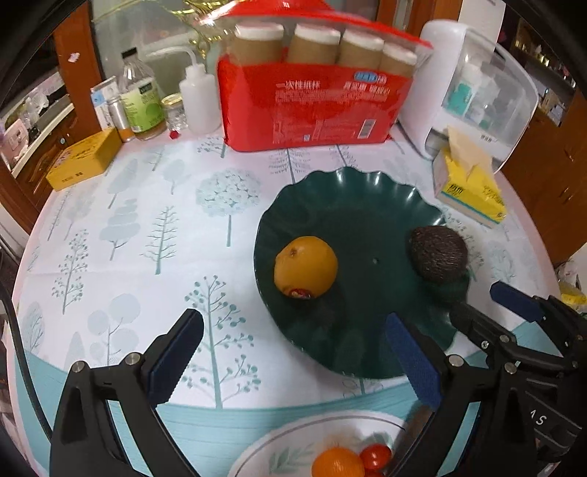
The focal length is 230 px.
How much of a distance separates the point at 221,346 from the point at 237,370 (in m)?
0.025

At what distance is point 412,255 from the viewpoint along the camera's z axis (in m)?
0.209

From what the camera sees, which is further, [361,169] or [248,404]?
[361,169]

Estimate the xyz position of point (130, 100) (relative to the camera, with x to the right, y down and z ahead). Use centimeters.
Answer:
(-28.2, -25.9, 25.3)

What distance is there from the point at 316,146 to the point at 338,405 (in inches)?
13.53

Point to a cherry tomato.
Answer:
(373, 457)

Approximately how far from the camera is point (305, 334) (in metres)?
0.173

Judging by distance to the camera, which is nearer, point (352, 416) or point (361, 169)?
point (352, 416)

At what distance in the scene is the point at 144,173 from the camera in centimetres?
28.7

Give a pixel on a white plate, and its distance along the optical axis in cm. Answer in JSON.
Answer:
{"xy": [293, 440], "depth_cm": 14.0}

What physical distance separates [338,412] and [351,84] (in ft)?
1.196

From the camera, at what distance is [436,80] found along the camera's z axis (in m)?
0.225

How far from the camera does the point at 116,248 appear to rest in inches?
8.64

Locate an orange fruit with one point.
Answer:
(335, 462)

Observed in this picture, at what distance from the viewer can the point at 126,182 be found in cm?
27.7

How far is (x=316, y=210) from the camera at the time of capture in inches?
9.86

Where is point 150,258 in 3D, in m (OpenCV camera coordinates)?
(-0.158, 0.011, 0.217)

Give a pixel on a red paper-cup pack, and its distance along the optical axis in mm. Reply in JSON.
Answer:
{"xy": [312, 106], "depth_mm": 253}

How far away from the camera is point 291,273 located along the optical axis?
17.2 cm

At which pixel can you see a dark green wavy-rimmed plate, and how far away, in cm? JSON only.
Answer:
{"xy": [352, 183], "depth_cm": 26.5}

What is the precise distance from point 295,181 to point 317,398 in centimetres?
25.1

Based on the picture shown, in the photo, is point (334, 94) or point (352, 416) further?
point (334, 94)

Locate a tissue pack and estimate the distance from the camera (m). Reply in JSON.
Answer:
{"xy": [473, 183], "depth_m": 0.246}
